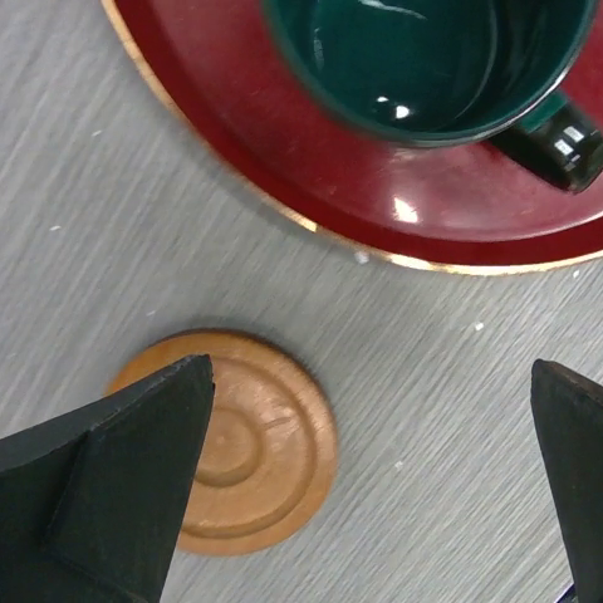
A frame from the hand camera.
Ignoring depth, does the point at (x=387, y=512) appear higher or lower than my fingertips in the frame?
Lower.

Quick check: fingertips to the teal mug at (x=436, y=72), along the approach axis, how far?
132 millimetres.

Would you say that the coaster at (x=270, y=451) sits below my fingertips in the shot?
Yes.

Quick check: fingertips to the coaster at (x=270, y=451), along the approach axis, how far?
26 millimetres.

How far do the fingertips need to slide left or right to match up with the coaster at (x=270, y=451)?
47 millimetres to the left.

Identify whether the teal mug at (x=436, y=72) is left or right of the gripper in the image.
Right.

